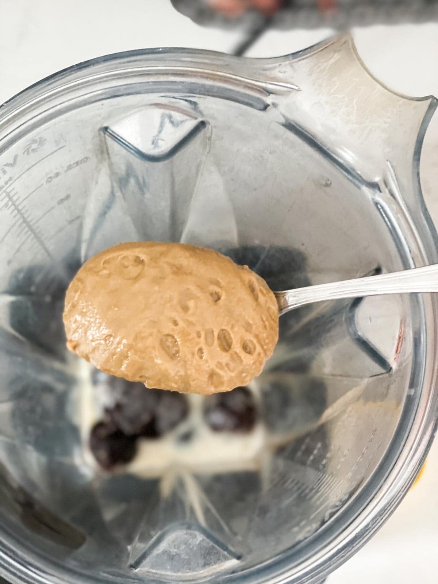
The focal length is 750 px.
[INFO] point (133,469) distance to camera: 27.2 cm
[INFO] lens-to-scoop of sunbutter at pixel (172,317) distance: 21.3 cm
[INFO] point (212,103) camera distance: 22.6 cm
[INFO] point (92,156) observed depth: 24.0 cm
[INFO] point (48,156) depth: 23.0 cm
